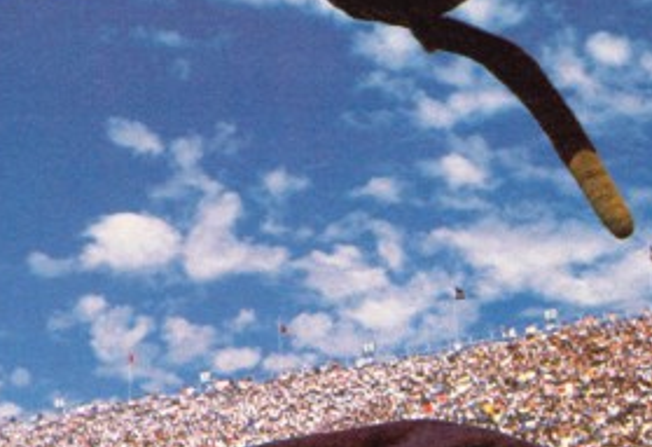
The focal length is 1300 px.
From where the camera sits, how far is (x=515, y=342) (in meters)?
32.2

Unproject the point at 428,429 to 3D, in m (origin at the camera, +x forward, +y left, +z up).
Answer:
(2.04, -0.16, -0.32)

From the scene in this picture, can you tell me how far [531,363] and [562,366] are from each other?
4.19ft

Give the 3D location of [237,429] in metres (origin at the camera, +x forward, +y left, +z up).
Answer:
(31.51, 2.13, -4.94)

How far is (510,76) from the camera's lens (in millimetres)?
3218

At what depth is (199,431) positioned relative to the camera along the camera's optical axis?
3235cm

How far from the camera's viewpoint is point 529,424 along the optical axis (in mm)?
24429

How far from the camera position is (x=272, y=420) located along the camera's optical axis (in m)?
32.1

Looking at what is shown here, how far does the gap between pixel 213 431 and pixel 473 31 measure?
29306 millimetres

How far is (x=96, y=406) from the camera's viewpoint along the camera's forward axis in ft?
129

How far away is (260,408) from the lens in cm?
3366

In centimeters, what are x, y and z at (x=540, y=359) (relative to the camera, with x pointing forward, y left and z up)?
(2962, -492, -310)

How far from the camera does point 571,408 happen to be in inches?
980

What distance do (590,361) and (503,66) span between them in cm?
2565

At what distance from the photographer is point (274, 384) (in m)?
36.2
